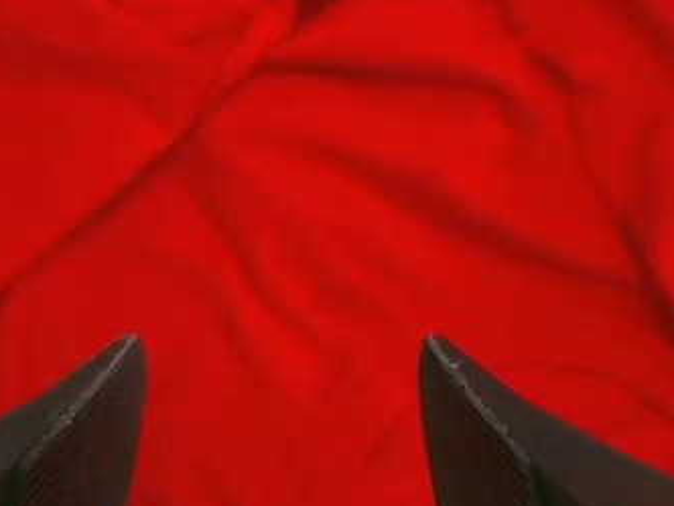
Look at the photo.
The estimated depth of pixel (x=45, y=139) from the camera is 27 centimetres.
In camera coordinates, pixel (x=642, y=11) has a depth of 32 centimetres.
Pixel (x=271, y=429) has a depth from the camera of 30 centimetres.
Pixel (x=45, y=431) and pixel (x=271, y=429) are 21 centimetres apart.
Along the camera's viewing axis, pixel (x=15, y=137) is 28 centimetres out.
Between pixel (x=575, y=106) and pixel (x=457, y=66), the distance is 6 centimetres.
